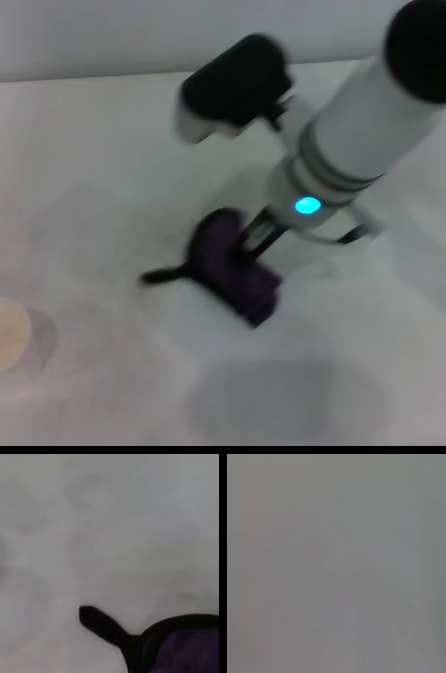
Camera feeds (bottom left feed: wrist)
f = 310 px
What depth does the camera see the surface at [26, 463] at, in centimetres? 36.4 cm.
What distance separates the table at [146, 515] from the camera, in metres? 0.317 m.
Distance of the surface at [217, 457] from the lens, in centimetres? 32.7 cm.
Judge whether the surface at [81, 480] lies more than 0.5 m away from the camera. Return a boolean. False
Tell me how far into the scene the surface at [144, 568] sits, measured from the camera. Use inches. 12.0 in.
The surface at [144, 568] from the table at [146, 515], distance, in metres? 0.056 m.
